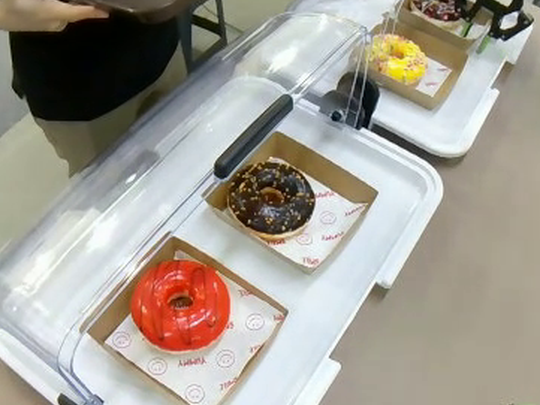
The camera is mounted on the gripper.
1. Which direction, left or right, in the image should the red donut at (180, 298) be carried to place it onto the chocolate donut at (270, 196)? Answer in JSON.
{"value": "right"}
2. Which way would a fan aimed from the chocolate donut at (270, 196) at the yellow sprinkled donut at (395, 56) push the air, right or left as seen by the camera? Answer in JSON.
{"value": "right"}
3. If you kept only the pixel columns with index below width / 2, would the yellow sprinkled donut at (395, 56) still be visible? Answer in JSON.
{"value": "no"}
